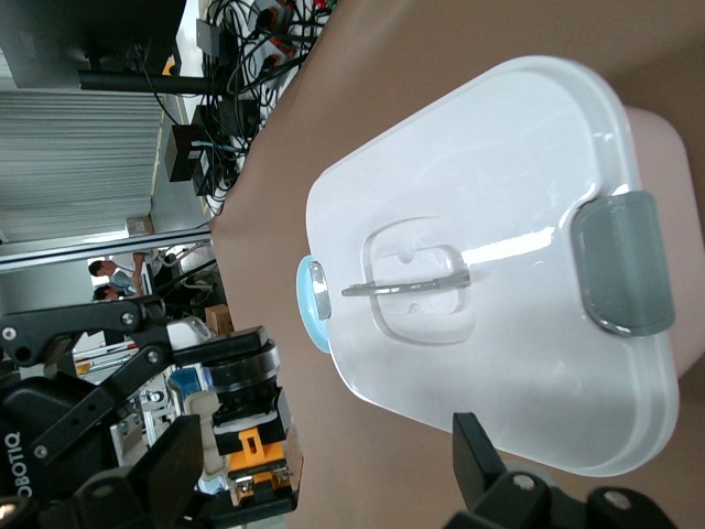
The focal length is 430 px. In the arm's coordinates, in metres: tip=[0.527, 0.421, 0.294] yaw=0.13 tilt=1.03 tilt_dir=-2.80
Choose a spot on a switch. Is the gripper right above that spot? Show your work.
Switch: pixel (252, 446)
Where the gripper would land: (548, 333)
Offset right in the image ≈ -0.077 m
Offset up in the image ≈ -0.063 m
Image right, in the arm's axes = (cos(yaw), sin(yaw)) = (cos(0.13), sin(0.13)) = (0.992, 0.130)
Image up, in the arm's axes = (-sin(yaw), cos(yaw)) = (-0.130, 0.992)
Move = offset right * image right + offset up * image up = -0.077 * (0.992, 0.130) + (-0.063) * (-0.130, 0.992) = (-0.068, -0.073) m
Target = tip + move = (0.527, 0.421) + (-0.068, -0.073) = (0.459, 0.348) m
Length of the move = sqrt((-0.068)^2 + (-0.073)^2) = 0.100 m
Lined up (within 0.02 m)? 0.100 >= 0.02, so no
